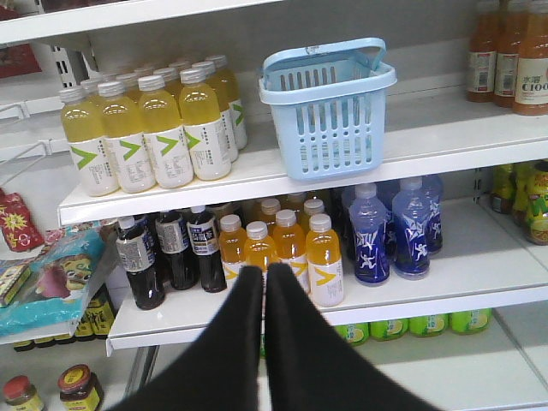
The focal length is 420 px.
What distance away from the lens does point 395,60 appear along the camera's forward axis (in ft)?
3.175

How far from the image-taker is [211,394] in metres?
0.061

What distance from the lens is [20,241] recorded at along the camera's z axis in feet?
3.605

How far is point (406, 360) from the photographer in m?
1.003

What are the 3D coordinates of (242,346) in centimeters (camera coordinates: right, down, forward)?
(-0.4, 2.8, 7.6)

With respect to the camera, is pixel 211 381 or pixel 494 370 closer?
pixel 211 381

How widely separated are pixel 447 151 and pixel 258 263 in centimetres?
38.3

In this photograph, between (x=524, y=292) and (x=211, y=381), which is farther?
(x=524, y=292)

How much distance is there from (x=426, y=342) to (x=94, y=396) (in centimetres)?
79.3

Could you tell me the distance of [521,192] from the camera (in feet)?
3.049

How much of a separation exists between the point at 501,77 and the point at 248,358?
0.926 metres

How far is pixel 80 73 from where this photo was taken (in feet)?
3.193

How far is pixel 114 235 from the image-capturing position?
1.055 meters

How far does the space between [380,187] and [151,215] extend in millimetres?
488

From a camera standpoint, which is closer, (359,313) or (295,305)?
(295,305)

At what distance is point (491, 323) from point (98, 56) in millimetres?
1146

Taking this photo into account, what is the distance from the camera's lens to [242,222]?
2.938 feet

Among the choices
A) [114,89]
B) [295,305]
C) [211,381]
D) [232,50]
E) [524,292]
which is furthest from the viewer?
[232,50]

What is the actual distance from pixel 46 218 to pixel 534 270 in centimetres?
114.0

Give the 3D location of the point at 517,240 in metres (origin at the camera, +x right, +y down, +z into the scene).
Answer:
(0.563, 0.113, 0.940)

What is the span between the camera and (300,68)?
2.703 ft

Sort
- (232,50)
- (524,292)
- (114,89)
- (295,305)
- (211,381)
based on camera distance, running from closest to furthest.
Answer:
(211,381) → (295,305) → (114,89) → (524,292) → (232,50)

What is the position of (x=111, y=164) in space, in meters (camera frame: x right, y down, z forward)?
(-0.258, -0.041, 0.721)
